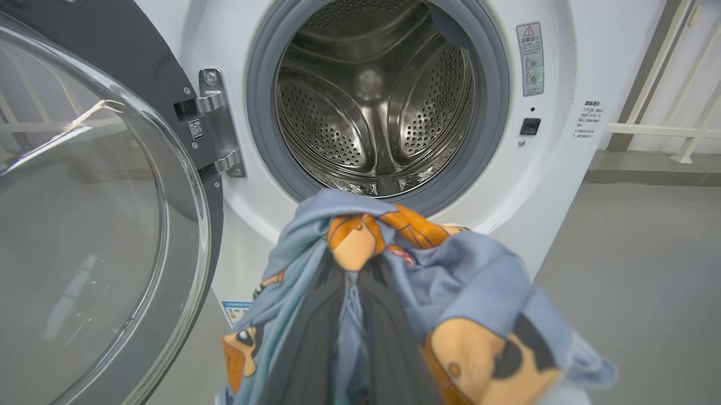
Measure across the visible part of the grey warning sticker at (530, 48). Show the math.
True size ≈ 7.8 cm
Edges: (528, 23), (535, 94)
Size in pixels = sqrt((535 - 528)^2 + (94 - 23)^2) = 71 px
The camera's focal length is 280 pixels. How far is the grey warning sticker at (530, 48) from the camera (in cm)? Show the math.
Distance from the camera = focal length * true size / size in pixels = 280 * 7.8 / 71 = 30.8 cm
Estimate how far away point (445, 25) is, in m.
0.298
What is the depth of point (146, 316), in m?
0.247
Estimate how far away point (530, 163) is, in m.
0.368
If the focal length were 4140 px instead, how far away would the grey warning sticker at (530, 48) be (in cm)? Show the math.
Distance from the camera = focal length * true size / size in pixels = 4140 * 7.8 / 71 = 454.8 cm
